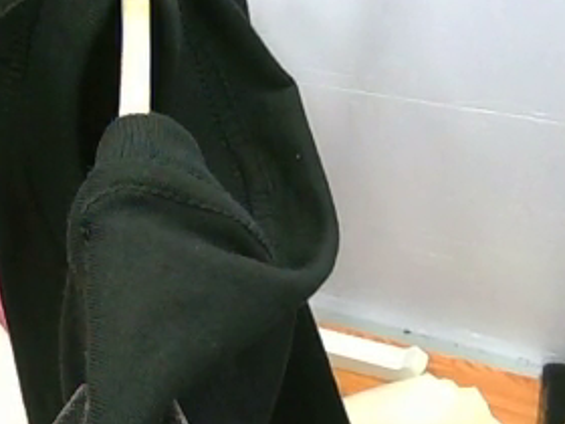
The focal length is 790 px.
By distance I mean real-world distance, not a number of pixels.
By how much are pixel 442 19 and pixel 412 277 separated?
0.255m

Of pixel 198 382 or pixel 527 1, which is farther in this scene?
pixel 527 1

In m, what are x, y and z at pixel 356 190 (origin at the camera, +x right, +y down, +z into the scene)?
(0.068, -0.018, 0.774)

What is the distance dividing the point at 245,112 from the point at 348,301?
2.112 ft

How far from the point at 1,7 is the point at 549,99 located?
57.9 cm

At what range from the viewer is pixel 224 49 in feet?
0.722

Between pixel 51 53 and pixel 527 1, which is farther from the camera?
pixel 527 1

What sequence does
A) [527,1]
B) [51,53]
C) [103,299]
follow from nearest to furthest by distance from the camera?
[103,299]
[51,53]
[527,1]

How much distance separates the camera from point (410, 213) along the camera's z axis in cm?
76.7

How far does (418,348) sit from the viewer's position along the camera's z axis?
0.801m

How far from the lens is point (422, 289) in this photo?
0.806 meters

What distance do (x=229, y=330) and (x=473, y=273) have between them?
2.188 ft

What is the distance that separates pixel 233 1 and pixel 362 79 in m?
0.500

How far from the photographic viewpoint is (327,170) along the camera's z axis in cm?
77.4

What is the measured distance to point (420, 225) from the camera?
2.524 feet

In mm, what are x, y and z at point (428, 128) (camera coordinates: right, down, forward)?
(123, -70, 719)

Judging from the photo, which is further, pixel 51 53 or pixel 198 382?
pixel 51 53

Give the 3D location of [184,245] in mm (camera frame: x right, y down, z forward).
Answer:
(-17, 6, 137)

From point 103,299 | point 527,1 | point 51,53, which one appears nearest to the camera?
point 103,299

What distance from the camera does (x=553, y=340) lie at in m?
0.784

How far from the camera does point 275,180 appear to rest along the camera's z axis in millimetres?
214

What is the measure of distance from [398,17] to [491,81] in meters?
0.091

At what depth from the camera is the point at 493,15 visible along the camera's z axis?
0.653m
